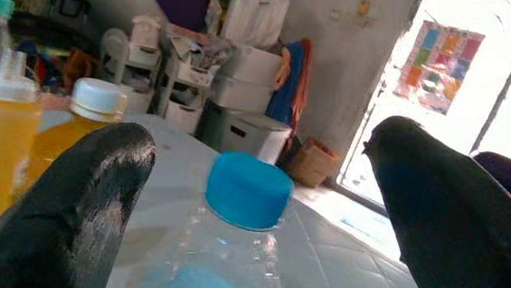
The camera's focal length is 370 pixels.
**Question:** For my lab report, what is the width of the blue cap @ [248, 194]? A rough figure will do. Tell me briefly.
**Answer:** For the blue cap @ [248, 194], the width is 3cm.

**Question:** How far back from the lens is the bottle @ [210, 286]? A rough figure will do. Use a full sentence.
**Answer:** From where the picture was taken, the bottle @ [210, 286] is about 12cm away.

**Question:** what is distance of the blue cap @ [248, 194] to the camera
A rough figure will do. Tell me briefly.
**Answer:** The scene depth at the blue cap @ [248, 194] is 12cm.

